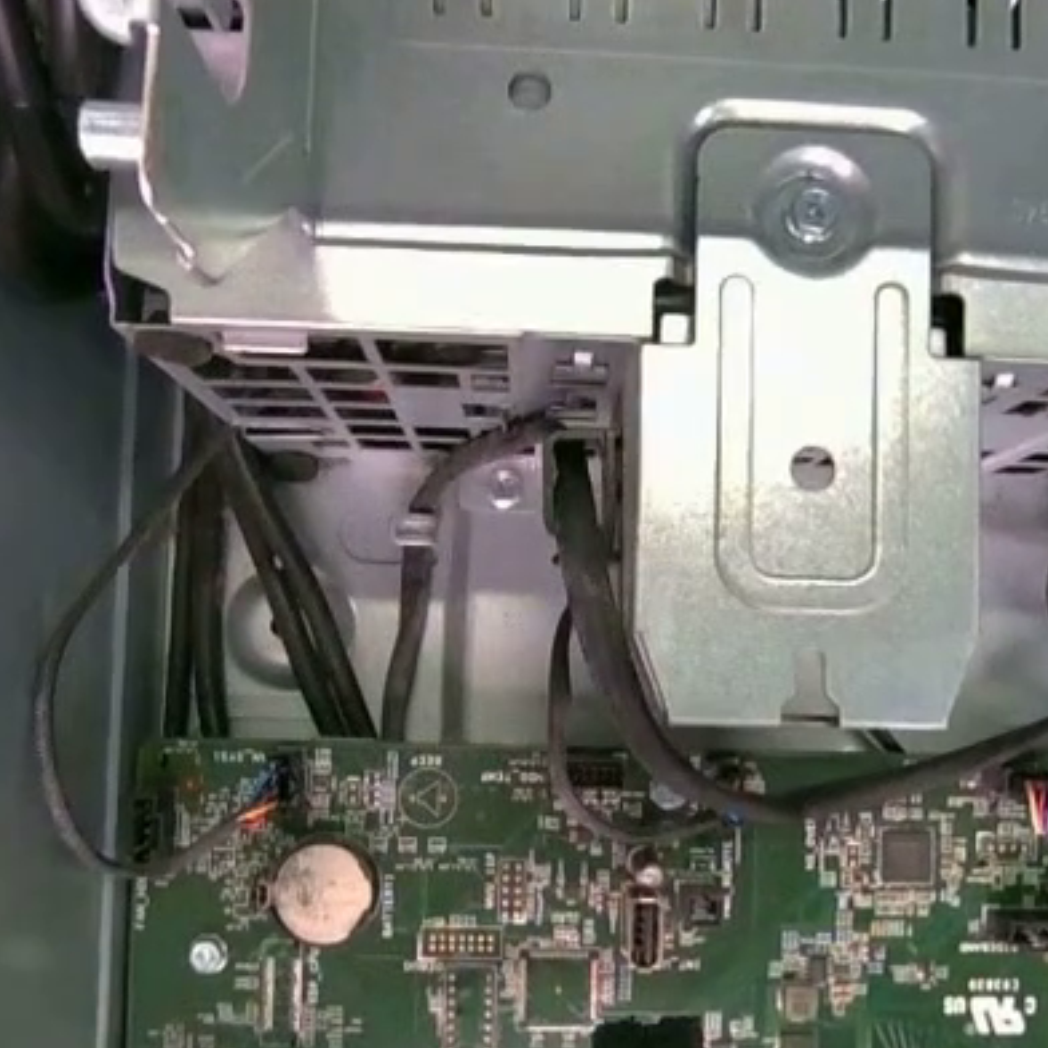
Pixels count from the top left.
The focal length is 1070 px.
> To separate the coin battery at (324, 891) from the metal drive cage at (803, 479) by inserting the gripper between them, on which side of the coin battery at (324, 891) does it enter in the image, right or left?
Right
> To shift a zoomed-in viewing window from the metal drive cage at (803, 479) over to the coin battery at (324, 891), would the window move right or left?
Left
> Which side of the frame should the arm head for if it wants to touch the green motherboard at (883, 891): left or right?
Right
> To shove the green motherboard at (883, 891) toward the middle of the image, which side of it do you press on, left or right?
Right
